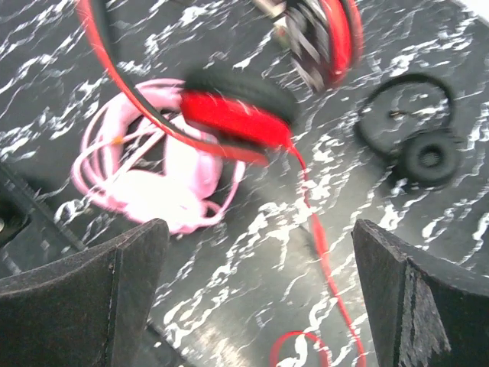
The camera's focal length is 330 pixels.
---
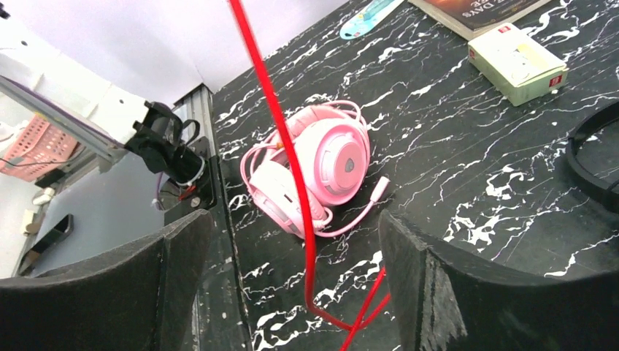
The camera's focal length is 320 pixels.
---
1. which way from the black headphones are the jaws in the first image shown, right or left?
left
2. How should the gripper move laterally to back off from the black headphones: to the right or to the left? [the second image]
left
